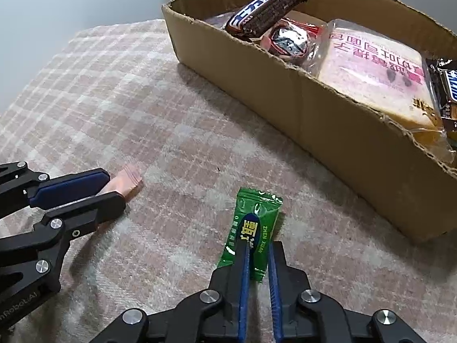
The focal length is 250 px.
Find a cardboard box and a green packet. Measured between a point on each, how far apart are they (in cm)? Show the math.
Cardboard box: pixel (424, 197), depth ≈ 9.2 cm
Green packet: pixel (257, 208), depth ≈ 12.8 cm
Gap across the image ≈ 7.5 cm
Depth gap = 12.8 - 9.2 = 3.6 cm
Straight-line distance = sqrt(gap across the image^2 + depth gap^2) = sqrt(7.5^2 + 3.6^2) = 8.3 cm
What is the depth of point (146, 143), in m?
0.165
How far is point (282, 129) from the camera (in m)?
0.156
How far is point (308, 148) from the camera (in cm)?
14.5
